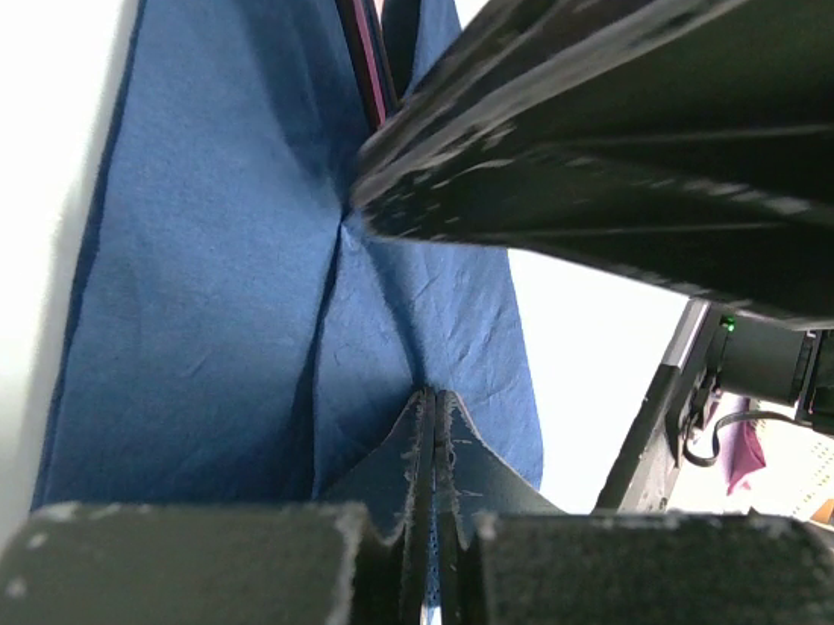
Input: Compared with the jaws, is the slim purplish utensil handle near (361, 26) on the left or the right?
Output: Left.
